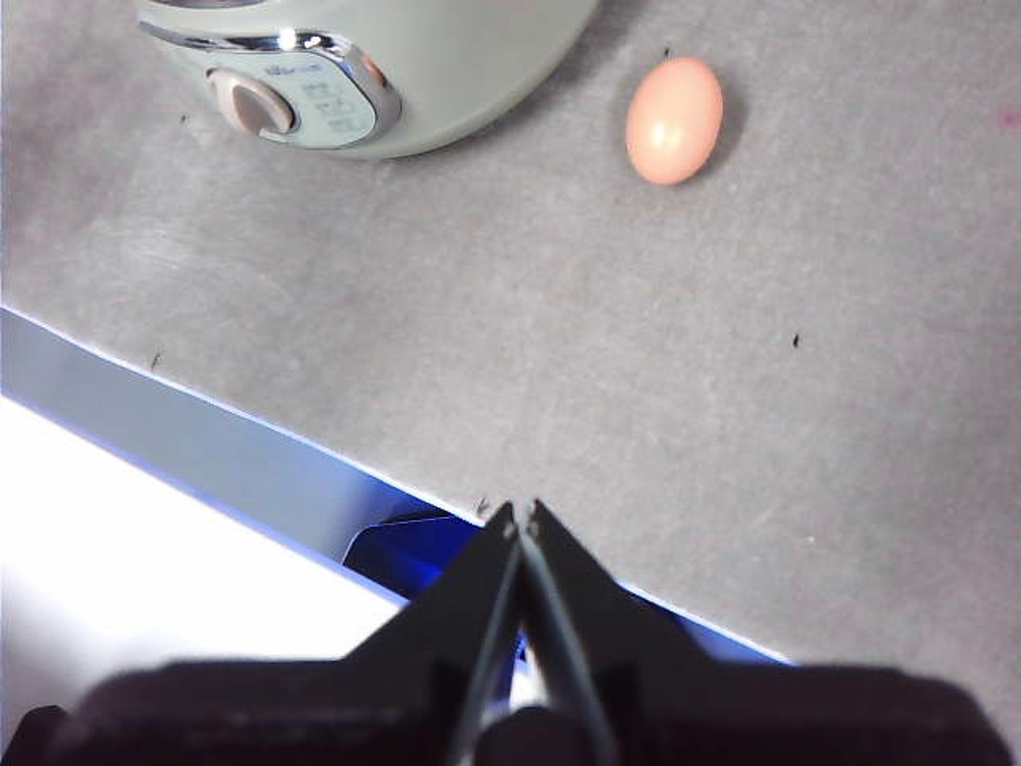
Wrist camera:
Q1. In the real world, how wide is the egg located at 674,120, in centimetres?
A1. 4.2 centimetres

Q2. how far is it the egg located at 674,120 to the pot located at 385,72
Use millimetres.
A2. 128 millimetres

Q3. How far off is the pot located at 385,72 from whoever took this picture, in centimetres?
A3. 31.1 centimetres

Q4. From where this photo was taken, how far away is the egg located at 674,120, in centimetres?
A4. 32.1 centimetres

